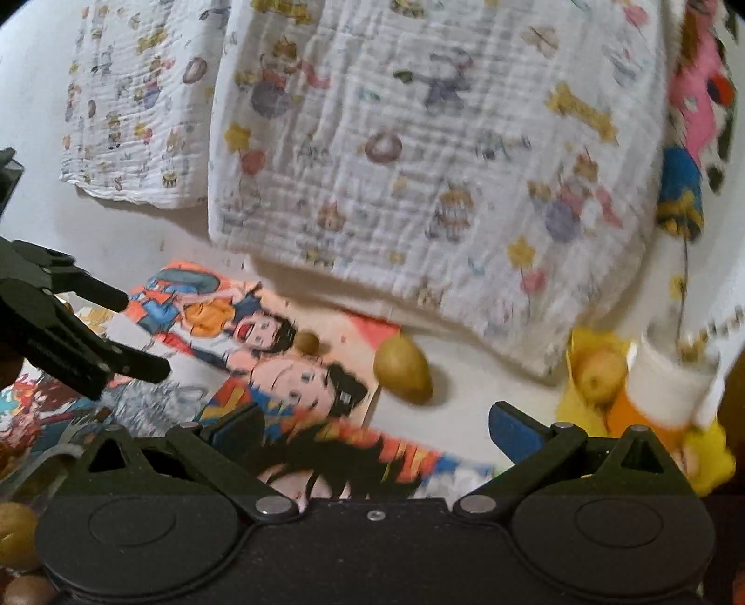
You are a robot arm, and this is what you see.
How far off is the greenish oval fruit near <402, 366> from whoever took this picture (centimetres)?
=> 33.0
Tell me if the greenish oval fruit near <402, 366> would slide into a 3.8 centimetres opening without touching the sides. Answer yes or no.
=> no
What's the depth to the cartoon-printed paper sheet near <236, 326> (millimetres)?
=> 403
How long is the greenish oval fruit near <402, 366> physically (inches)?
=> 2.9
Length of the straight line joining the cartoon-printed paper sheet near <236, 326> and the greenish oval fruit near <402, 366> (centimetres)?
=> 21.2
